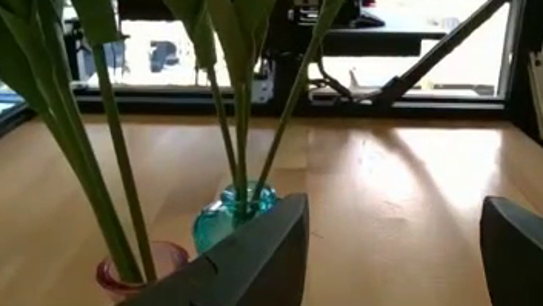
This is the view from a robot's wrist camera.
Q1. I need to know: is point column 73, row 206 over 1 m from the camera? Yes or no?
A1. No

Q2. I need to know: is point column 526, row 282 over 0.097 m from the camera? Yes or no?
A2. No

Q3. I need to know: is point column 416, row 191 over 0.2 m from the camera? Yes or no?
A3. Yes

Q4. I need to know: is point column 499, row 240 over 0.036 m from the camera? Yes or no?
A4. Yes

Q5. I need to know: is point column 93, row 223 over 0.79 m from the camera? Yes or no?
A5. No

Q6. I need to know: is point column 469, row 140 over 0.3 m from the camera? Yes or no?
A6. Yes

